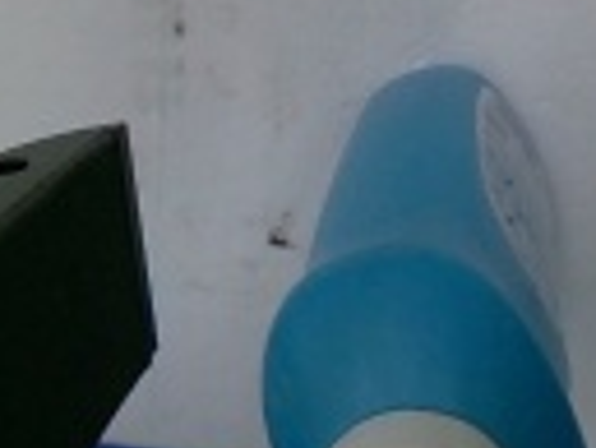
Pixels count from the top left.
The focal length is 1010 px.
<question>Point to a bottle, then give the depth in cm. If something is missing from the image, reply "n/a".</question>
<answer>x=441, y=348, 16.5 centimeters</answer>
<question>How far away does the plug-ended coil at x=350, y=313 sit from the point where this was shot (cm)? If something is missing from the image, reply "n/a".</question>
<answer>n/a</answer>
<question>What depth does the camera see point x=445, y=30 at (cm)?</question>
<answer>31.0 centimeters</answer>
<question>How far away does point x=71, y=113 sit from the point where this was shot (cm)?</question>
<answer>34.4 centimeters</answer>
